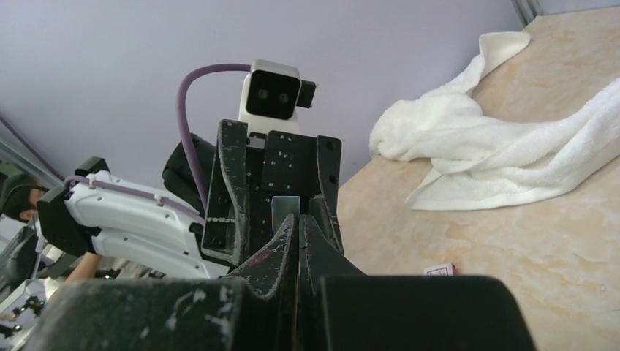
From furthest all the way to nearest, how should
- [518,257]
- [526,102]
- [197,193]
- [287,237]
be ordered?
[526,102] → [518,257] → [197,193] → [287,237]

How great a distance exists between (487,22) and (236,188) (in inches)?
30.24

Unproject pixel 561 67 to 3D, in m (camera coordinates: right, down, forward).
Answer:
(0.414, -0.181, 0.513)

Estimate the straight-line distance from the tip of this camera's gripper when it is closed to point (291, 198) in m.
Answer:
0.089

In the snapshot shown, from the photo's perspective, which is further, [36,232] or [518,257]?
[36,232]

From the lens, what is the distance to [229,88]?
2.198 ft

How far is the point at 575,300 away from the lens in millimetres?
287

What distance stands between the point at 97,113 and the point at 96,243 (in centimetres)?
33.2

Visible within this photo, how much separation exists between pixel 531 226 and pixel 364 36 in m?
0.501

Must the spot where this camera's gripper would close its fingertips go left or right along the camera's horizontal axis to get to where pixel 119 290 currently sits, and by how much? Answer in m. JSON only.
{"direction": "left", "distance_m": 0.016}

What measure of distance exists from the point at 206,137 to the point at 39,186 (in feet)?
1.184

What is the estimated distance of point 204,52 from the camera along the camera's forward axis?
2.088 feet

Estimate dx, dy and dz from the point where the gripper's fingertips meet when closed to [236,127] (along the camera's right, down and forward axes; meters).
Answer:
(-0.051, -0.058, 0.088)

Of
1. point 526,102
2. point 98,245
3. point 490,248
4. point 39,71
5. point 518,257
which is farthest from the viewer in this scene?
point 39,71

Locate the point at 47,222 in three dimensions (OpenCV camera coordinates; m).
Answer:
(-0.346, 0.059, 0.410)

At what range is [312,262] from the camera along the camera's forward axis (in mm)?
86

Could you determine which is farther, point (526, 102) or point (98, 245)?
point (526, 102)

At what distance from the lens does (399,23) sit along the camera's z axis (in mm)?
681

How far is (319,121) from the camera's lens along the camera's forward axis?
0.730 metres

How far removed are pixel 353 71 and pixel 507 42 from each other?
317 millimetres

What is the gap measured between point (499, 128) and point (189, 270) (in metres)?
0.476

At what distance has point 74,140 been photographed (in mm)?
651

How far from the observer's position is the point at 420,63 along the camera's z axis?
28.33 inches

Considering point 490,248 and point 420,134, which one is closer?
point 490,248

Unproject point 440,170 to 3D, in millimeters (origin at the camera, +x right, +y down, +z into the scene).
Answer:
(210, -12, 508)

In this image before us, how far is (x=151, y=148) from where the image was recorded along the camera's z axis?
68.5 centimetres

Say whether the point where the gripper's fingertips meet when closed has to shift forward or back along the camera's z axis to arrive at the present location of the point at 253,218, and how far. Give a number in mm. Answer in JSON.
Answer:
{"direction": "forward", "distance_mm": 88}
